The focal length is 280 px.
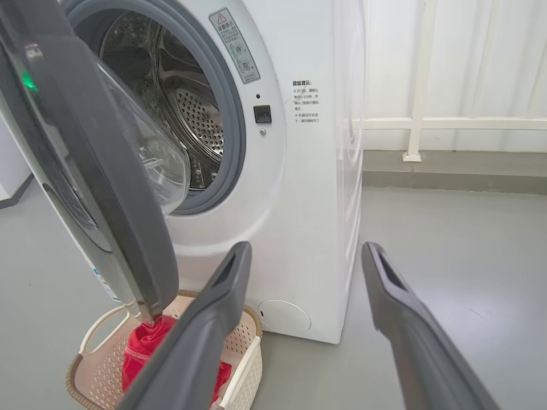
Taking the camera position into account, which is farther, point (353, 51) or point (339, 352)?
point (339, 352)

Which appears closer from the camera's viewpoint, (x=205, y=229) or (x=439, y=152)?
(x=205, y=229)

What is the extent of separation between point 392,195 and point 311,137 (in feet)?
2.68

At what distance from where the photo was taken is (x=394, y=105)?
3.500 ft

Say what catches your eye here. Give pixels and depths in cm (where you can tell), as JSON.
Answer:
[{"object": "door", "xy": [103, 187]}, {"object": "basket", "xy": [243, 364], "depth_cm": 38.9}, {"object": "washing machine", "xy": [303, 228], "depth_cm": 40.3}, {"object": "clothes", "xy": [141, 348], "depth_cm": 41.9}, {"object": "white railing", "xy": [502, 122], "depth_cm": 91.9}]

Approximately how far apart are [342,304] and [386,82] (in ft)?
2.93

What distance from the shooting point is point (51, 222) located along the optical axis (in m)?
1.20

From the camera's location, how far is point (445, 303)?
23.56 inches

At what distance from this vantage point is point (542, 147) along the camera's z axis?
1.00m

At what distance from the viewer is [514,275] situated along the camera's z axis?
633mm

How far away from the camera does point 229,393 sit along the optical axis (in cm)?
35.3

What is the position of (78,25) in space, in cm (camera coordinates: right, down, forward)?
(-25.5, -23.4, 37.1)

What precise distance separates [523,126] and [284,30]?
107.1cm

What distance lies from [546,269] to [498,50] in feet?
2.41

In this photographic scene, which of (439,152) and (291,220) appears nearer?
(291,220)

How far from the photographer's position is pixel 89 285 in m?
0.83

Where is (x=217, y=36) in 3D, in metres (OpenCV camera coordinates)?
(-0.064, -0.194, 0.325)

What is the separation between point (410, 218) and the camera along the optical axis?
902 millimetres
